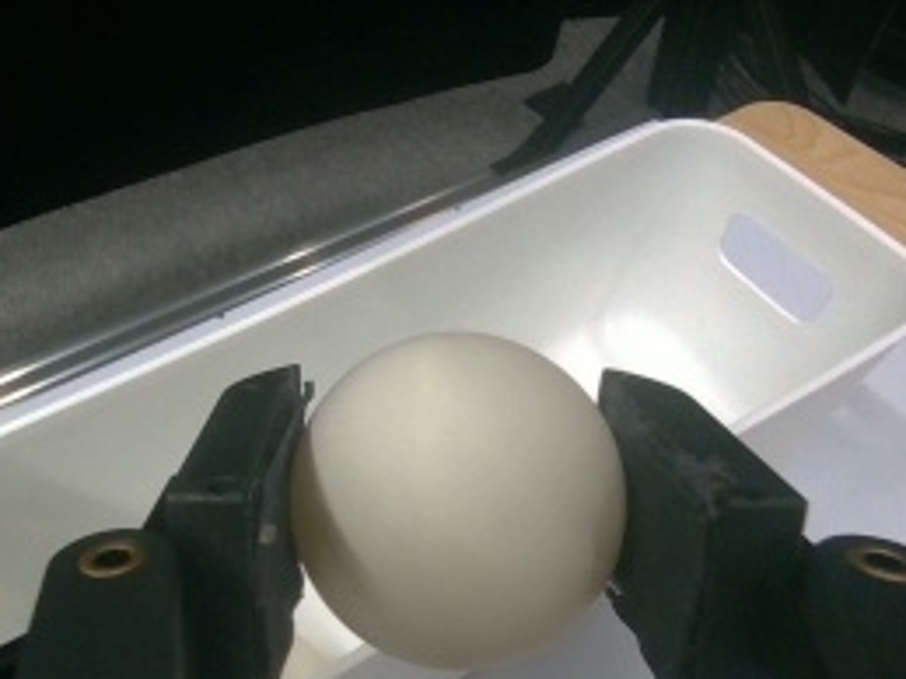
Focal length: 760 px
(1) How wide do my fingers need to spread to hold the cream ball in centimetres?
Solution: 3.7cm
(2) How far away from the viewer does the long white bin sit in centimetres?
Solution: 28.8cm
